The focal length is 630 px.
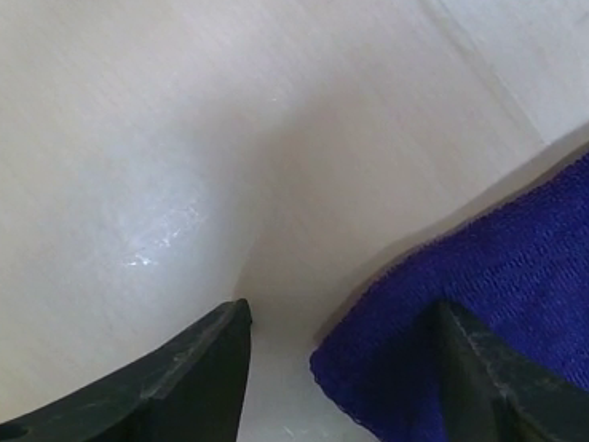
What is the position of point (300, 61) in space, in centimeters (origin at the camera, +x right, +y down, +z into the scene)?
(0.2, -3.5, 14.1)

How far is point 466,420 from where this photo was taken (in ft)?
0.32

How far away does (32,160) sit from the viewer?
15.1 cm

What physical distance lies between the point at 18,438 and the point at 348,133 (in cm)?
9.4

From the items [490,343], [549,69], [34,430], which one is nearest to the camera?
[34,430]

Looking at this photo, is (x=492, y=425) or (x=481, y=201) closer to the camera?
(x=492, y=425)

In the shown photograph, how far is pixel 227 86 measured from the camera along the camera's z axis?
0.470 ft

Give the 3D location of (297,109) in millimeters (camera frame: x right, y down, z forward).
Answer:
(1, -25, 143)

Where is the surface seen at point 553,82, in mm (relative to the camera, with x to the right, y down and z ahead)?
(59, -32, 137)

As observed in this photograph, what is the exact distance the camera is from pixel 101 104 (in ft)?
0.48

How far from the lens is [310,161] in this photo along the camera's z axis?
146mm

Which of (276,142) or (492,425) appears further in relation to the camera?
(276,142)

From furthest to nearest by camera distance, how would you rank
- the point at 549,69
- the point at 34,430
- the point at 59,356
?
1. the point at 59,356
2. the point at 549,69
3. the point at 34,430

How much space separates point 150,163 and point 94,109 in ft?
0.06

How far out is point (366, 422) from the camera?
0.506ft

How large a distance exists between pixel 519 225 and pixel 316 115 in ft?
0.17

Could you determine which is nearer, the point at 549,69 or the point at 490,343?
the point at 490,343

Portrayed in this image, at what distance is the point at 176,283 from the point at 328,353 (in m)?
0.04

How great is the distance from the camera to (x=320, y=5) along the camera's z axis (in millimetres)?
138

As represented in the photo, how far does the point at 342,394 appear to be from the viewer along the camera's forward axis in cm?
15.3

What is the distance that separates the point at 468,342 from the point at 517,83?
0.06 metres

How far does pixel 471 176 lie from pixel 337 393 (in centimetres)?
6.2

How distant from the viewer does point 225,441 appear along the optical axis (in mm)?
123
